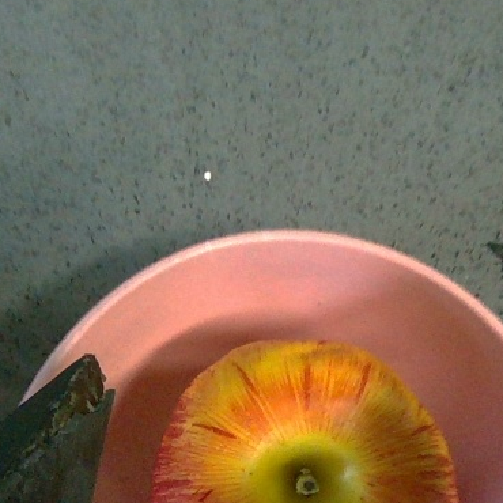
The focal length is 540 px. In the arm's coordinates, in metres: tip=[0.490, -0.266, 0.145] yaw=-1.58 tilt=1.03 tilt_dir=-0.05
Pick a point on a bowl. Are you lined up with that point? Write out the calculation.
Bowl: pixel (229, 291)
Spot straight below the gripper: (307, 384)
Offset right in the picture: about -0.017 m
Offset up in the picture: about 0.032 m
Picture right, in the arm's axes = (cos(yaw), sin(yaw)) = (cos(-1.58), sin(-1.58)) = (-0.009, -1.000)
Picture up, in the arm's axes = (-sin(yaw), cos(yaw)) = (1.000, -0.009)
Move = offset right * picture right + offset up * picture up = -0.017 * (-0.009, -1.000) + 0.032 * (1.000, -0.009) = (0.032, 0.017) m
Target = tip + move = (0.490, -0.266) + (0.032, 0.017) = (0.522, -0.249) m
Length of the move = sqrt(0.032^2 + 0.017^2) = 0.036 m
Lined up (within 0.02 m)? 0.036 >= 0.02, so no
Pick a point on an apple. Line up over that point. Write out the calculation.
Apple: pixel (302, 458)
Spot straight below the gripper: (307, 384)
Offset right in the picture: about -0.001 m
Offset up in the picture: about -0.015 m
Picture right, in the arm's axes = (cos(yaw), sin(yaw)) = (cos(-1.58), sin(-1.58)) = (-0.009, -1.000)
Picture up, in the arm's axes = (-sin(yaw), cos(yaw)) = (1.000, -0.009)
Move = offset right * picture right + offset up * picture up = -0.001 * (-0.009, -1.000) + (-0.015) * (1.000, -0.009) = (-0.015, 0.001) m
Target = tip + move = (0.490, -0.266) + (-0.015, 0.001) = (0.475, -0.265) m
Length of the move = sqrt((-0.015)^2 + 0.001^2) = 0.015 m
Lined up already (within 0.02 m)? 0.015 < 0.02, so yes
